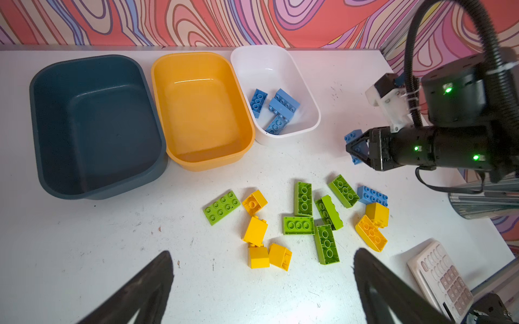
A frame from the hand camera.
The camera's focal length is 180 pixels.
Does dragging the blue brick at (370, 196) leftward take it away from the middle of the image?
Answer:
No.
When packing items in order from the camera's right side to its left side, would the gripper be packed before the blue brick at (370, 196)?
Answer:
No.
